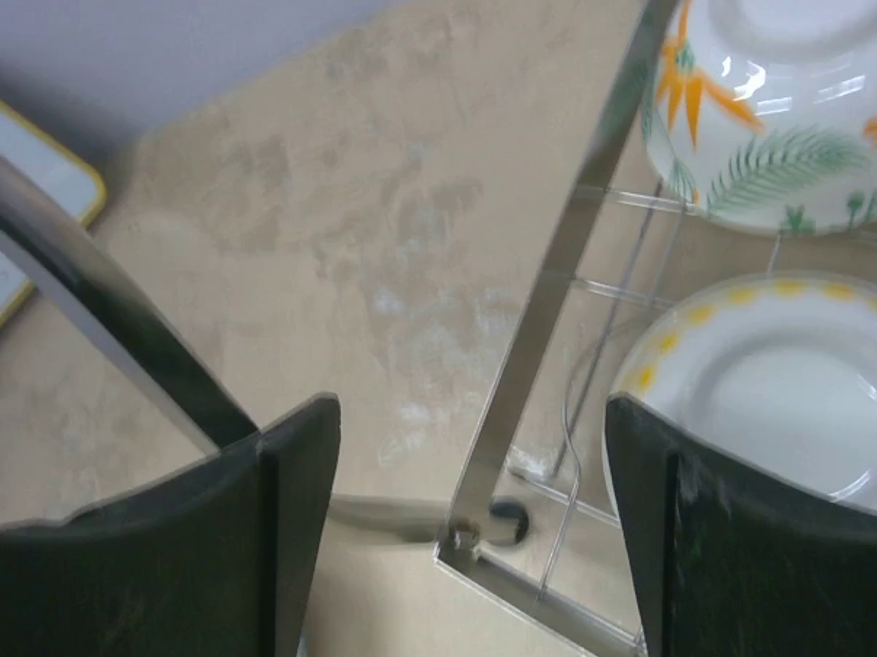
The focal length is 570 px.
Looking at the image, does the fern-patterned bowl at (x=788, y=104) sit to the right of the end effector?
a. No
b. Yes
b
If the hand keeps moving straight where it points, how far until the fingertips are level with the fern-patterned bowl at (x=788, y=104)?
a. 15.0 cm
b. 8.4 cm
b
